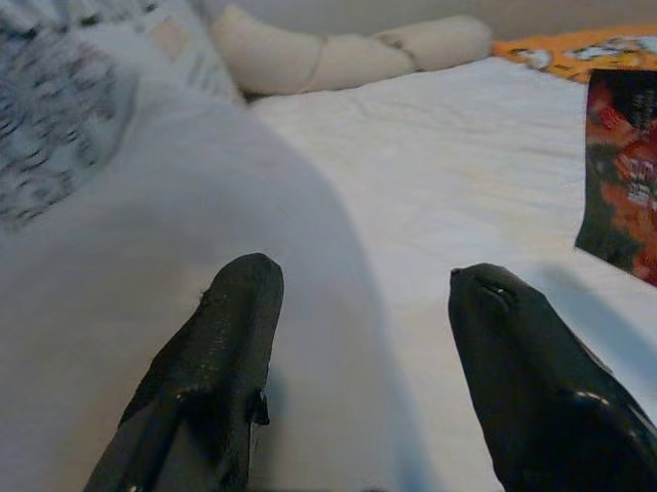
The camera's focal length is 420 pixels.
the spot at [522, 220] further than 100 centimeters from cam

no

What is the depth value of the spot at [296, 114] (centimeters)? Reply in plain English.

The estimated depth of the spot at [296, 114] from the camera is 90.3 centimeters.

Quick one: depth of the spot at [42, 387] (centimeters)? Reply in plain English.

The spot at [42, 387] is at a depth of 10.8 centimeters.

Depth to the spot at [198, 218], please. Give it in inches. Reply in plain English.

Measured from the camera, the spot at [198, 218] is 7.2 inches away.

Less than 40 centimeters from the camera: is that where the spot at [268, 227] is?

yes

